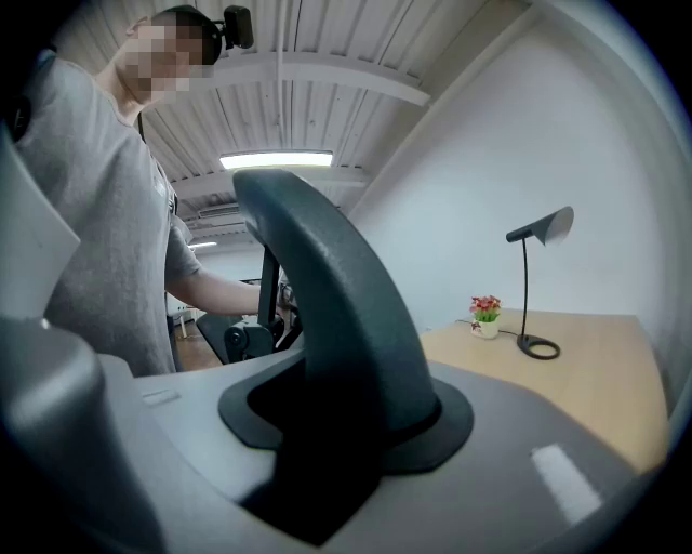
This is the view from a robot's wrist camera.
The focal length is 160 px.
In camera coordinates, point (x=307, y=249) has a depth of 6 centimeters.
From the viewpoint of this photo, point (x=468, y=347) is 54 centimeters away.
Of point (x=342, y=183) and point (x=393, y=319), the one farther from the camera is point (x=342, y=183).
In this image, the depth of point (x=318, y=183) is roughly 233 centimeters.
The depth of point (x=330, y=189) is 308 centimeters.
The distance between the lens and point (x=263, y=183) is 7 centimeters.
